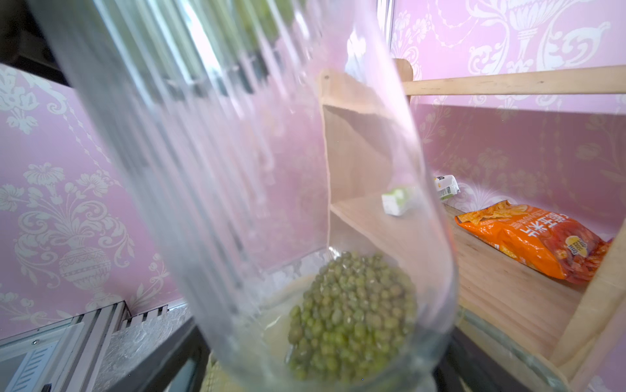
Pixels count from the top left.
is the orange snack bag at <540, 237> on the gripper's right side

Yes

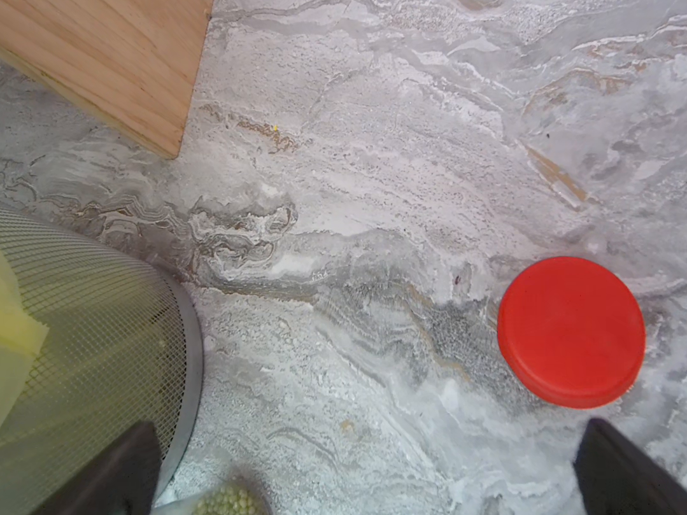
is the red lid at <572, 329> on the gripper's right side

Yes

